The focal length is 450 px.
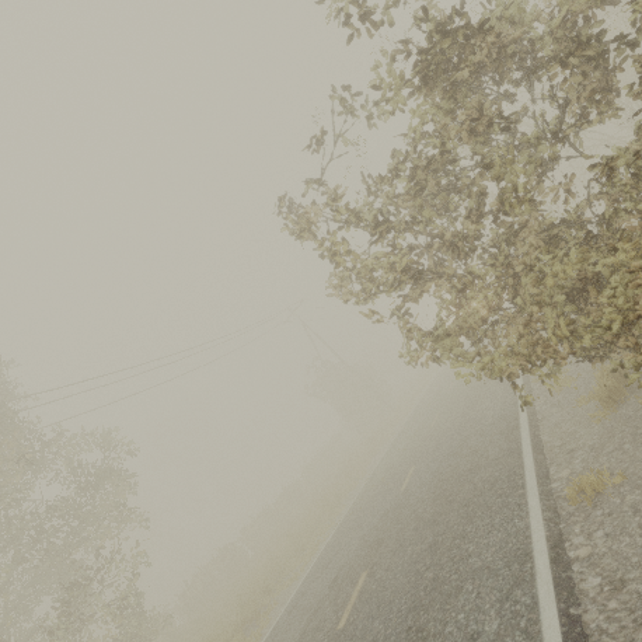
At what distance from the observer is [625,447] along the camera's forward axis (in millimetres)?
6104

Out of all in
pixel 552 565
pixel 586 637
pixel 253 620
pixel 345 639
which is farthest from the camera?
pixel 253 620

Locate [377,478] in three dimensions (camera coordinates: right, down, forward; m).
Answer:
(2.01, 5.66, 15.77)

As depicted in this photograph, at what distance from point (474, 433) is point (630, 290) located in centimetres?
778

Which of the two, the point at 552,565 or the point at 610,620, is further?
the point at 552,565

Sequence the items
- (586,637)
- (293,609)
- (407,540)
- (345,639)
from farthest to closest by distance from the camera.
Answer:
(293,609), (407,540), (345,639), (586,637)

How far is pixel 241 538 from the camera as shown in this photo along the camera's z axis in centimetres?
2631

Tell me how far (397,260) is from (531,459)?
445 centimetres

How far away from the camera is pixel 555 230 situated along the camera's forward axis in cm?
536

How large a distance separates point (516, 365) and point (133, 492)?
1332 centimetres

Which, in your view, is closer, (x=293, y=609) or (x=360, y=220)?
(x=360, y=220)

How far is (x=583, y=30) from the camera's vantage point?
5.01 metres

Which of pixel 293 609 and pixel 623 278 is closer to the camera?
pixel 623 278

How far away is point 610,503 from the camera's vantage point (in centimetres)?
527

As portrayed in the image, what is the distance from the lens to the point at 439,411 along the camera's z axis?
17.8 m

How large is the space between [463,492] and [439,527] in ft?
3.20

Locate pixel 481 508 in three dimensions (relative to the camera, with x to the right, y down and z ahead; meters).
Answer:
(2.59, 3.05, 7.21)

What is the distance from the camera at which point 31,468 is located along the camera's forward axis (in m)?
13.4

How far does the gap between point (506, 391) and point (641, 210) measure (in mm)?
8651

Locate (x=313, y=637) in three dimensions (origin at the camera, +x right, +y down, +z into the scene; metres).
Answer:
(-0.14, 5.53, 7.50)

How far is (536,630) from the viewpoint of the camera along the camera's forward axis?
4.11 m
